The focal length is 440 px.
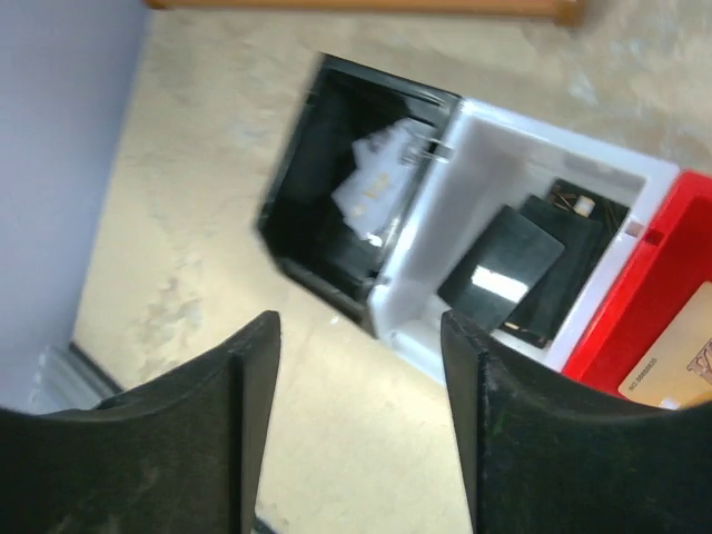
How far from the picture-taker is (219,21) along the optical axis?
490mm

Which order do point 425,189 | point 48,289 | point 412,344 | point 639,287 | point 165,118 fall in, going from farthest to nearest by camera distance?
point 48,289, point 165,118, point 412,344, point 425,189, point 639,287

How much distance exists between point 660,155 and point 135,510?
1.071 ft

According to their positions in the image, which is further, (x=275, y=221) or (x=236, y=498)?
(x=275, y=221)

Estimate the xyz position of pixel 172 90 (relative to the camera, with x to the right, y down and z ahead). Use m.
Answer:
(-0.233, -0.223, 0.530)

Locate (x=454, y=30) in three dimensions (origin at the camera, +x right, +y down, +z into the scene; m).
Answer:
(0.073, -0.196, 0.350)

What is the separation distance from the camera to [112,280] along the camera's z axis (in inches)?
23.09

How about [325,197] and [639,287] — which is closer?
[639,287]

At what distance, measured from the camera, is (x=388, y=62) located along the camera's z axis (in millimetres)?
380

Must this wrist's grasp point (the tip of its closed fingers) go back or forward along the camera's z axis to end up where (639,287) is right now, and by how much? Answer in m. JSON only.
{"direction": "forward", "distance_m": 0.069}

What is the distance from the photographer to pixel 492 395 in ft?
0.295

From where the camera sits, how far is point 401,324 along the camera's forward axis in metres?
0.328

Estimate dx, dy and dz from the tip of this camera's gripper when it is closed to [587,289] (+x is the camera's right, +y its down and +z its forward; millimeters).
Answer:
(120, -7, 80)

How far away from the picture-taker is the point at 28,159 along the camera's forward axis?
0.534 metres

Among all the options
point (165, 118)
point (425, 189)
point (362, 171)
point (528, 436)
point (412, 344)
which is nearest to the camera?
point (528, 436)

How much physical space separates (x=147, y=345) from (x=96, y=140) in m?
0.286

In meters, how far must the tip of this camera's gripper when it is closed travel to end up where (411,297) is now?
0.177

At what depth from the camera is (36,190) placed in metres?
0.554

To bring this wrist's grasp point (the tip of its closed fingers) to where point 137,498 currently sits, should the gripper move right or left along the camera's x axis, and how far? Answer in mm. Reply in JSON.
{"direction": "left", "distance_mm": 30}

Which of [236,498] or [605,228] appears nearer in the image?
[236,498]

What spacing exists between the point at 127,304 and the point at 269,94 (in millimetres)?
332

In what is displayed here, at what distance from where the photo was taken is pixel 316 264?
396mm

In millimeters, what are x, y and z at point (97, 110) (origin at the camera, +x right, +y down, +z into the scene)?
(-350, -213, 568)

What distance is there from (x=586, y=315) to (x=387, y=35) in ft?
0.961

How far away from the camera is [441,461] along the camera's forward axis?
13.66 inches

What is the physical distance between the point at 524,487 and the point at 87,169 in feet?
2.223

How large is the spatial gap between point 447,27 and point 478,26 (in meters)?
0.026
